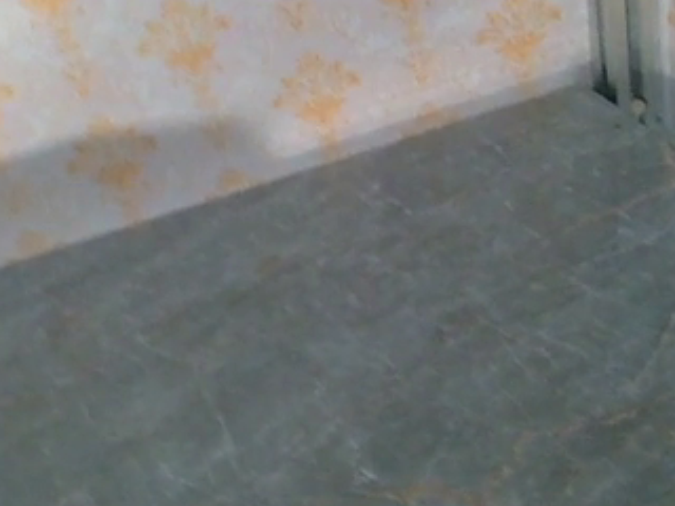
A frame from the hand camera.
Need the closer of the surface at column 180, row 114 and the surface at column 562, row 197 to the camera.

The surface at column 562, row 197

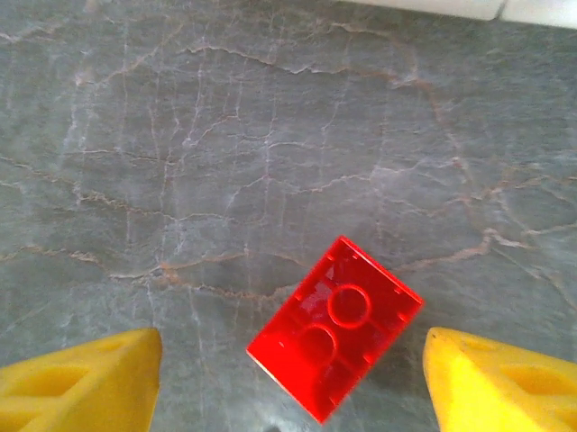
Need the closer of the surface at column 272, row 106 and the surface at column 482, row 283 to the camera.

The surface at column 482, row 283

